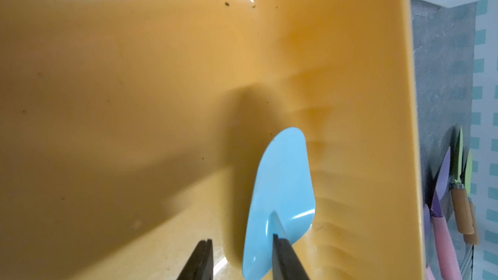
Please report the left/right offset of the light-blue toy shovel at x=283, y=186 from the gripper.
=> To line the gripper up with the light-blue toy shovel at x=283, y=186, it needs to move 3cm right.
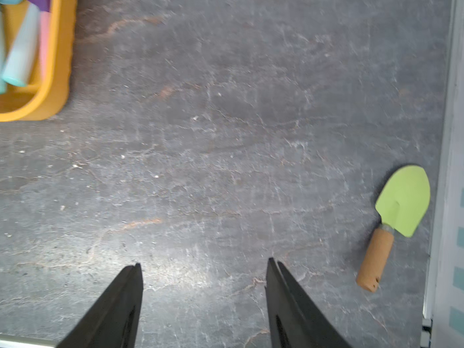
Please report the left/right offset of the storage box at x=59, y=78 from the gripper.
=> To line the gripper up with the storage box at x=59, y=78, it needs to move 16cm left.
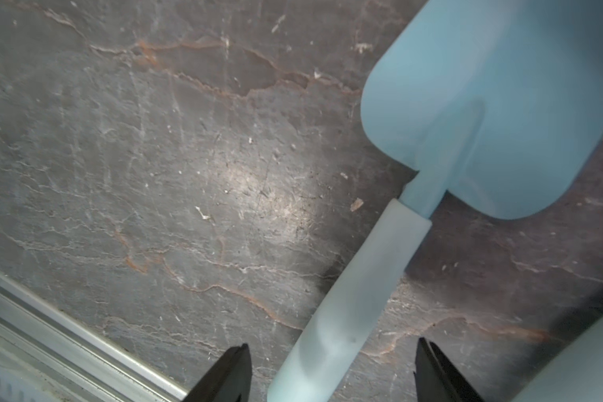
Please report the left/right offset of the light blue shovel at x=508, y=90 from the gripper.
=> To line the gripper up with the light blue shovel at x=508, y=90, it needs to move 6cm right.
